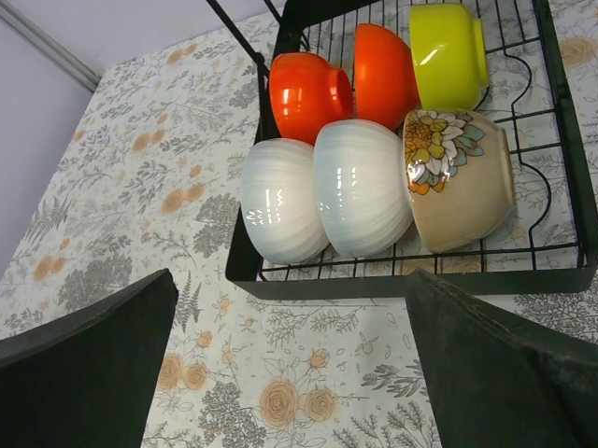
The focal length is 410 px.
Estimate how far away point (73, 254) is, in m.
0.641
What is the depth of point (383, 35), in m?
0.357
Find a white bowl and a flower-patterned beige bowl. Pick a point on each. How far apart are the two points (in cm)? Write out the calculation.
White bowl: at (289, 238), depth ≈ 33.4 cm
Flower-patterned beige bowl: at (460, 175), depth ≈ 26.4 cm
Offset in the image plane ≈ 12.1 cm
Depth offset = 33.4 - 26.4 = 7.0 cm
Total distance = √(offset in the image plane² + depth offset²) = √(12.1² + 7.0²) = 14.0 cm
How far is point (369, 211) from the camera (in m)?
0.296
